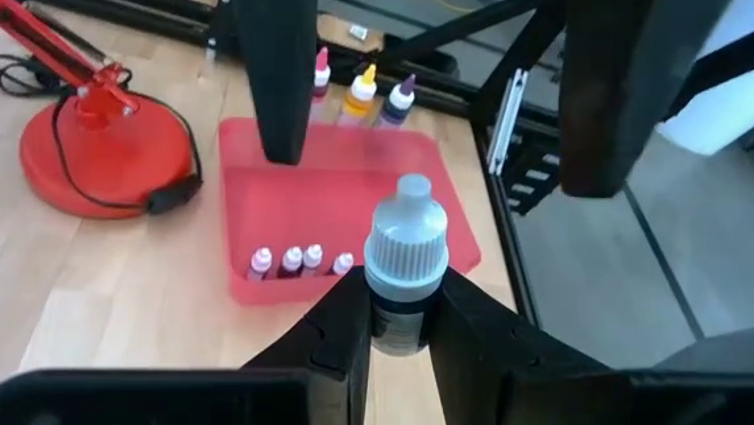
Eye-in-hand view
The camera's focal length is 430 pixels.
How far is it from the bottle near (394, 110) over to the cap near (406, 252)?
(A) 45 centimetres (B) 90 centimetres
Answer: (A) 45 centimetres
